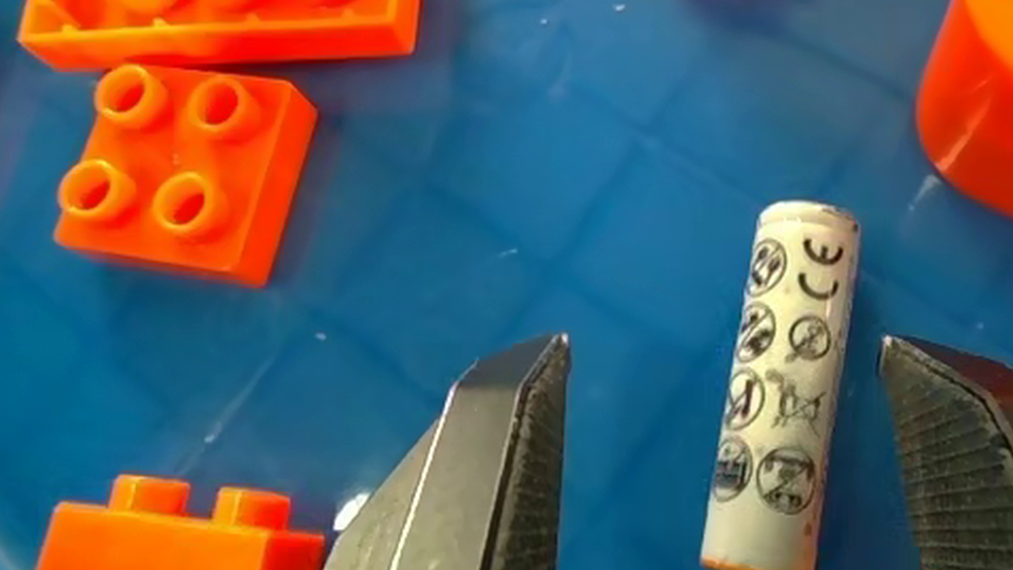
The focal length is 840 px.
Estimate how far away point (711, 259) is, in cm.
12.8
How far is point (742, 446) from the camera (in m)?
0.11
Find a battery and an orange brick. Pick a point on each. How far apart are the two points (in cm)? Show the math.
Battery: pixel (806, 251), depth ≈ 11.2 cm
Orange brick: pixel (183, 181), depth ≈ 12.6 cm
Gap across the image ≈ 9.2 cm
Depth gap = 12.6 - 11.2 = 1.4 cm
Total distance = √(gap across the image² + depth gap²) = √(9.2² + 1.4²) = 9.3 cm
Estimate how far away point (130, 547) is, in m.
0.11
